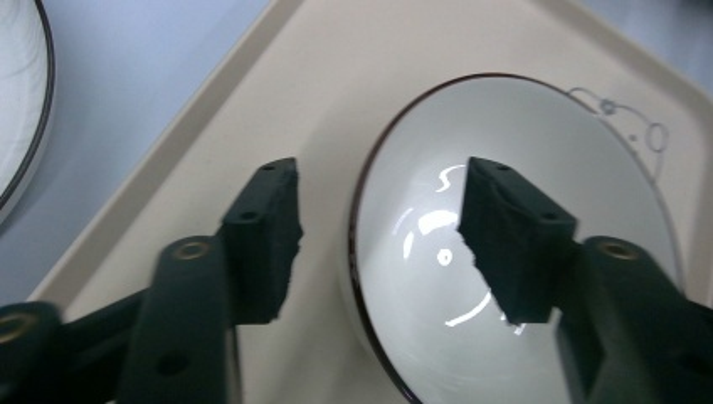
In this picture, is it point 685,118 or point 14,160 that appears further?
point 685,118

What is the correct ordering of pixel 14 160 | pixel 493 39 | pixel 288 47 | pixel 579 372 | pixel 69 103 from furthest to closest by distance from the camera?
pixel 493 39
pixel 288 47
pixel 69 103
pixel 14 160
pixel 579 372

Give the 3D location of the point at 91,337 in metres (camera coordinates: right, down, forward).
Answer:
(-0.048, 0.024, 0.065)

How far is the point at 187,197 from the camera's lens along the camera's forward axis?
0.494 ft

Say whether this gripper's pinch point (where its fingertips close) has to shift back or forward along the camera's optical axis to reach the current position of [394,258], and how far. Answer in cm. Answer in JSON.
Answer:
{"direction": "forward", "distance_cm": 5.7}

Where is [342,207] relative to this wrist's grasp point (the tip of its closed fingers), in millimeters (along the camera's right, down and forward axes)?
(-11, 7, 58)

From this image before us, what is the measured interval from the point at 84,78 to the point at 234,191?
0.079 m

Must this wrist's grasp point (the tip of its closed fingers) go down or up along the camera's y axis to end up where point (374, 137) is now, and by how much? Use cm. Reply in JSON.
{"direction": "up", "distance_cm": 2.7}

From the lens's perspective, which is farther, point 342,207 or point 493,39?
point 493,39

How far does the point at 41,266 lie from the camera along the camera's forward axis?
0.134m

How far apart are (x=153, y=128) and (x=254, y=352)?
0.103m

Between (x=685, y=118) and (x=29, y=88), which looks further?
(x=685, y=118)

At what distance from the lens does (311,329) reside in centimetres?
15.1

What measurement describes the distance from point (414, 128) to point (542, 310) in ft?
0.235

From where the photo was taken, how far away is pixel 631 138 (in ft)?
0.729

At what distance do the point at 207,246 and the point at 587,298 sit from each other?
7.5 cm

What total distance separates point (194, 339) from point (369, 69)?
0.533 feet

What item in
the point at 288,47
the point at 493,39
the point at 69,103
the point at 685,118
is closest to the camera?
the point at 69,103

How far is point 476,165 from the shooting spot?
0.103 metres

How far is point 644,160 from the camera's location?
0.721 ft

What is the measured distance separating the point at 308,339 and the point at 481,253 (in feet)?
0.279

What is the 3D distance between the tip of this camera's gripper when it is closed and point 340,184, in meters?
0.062

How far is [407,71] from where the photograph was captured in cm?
19.3

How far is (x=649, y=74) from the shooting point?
230 mm

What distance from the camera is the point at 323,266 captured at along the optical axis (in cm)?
15.8

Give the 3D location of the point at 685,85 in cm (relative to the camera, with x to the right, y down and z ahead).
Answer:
(20.8, -7.4, 22.9)

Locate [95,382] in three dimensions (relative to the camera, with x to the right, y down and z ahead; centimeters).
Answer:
(-4.6, 3.2, 6.4)
